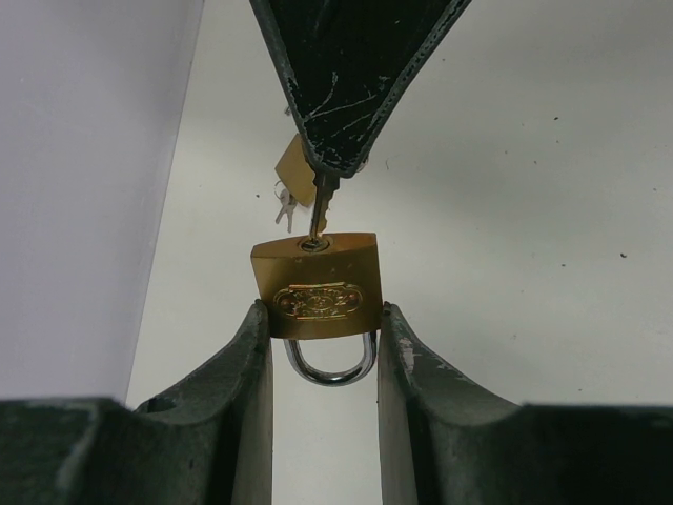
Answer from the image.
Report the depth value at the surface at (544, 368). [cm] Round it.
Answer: Somewhere near 34 centimeters.
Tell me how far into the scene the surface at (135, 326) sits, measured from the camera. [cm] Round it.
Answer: Roughly 77 centimeters from the viewpoint.
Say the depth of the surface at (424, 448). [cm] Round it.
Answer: About 3 centimeters.
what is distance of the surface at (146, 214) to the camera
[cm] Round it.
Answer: Estimated at 72 centimeters.
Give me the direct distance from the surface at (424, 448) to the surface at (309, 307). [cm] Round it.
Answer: The distance is about 11 centimeters.
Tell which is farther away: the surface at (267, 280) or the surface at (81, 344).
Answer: It's the surface at (81, 344).
